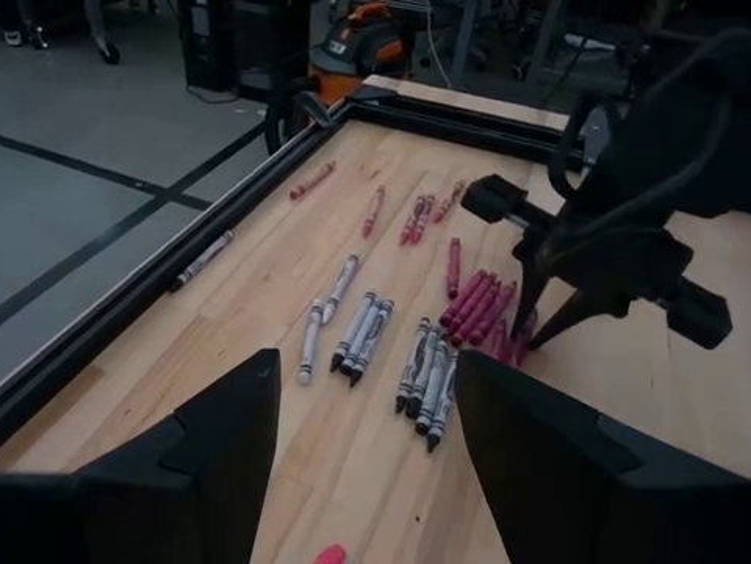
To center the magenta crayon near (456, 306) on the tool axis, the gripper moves 9.0 centimeters to the right and 10.0 centimeters down.
